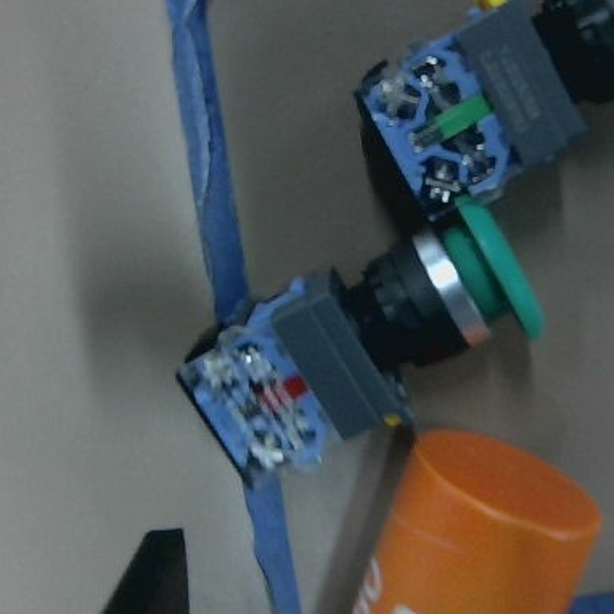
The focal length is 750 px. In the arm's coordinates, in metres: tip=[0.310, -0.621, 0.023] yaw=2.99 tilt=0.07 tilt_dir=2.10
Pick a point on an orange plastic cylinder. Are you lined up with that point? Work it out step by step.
Orange plastic cylinder: at (473, 545)
Going straight down, the gripper lands at: (404, 526)
Offset right in the image ≈ 0.014 m
Offset up in the image ≈ 0.000 m
Image right, in the arm's axes = (cos(yaw), sin(yaw)) = (cos(2.99), sin(2.99)) = (-0.989, 0.151)
Image up, in the arm's axes = (-sin(yaw), cos(yaw)) = (-0.151, -0.989)
Move = offset right * image right + offset up * image up = 0.014 * (-0.989, 0.151) + 0.000 * (-0.151, -0.989) = (-0.014, 0.002) m
Goal = tip + move = (0.310, -0.621) + (-0.014, 0.002) = (0.296, -0.619) m
Length of the move = sqrt((-0.014)^2 + 0.002^2) = 0.014 m
Lined up (within 0.02 m)? 0.014 < 0.02, so yes
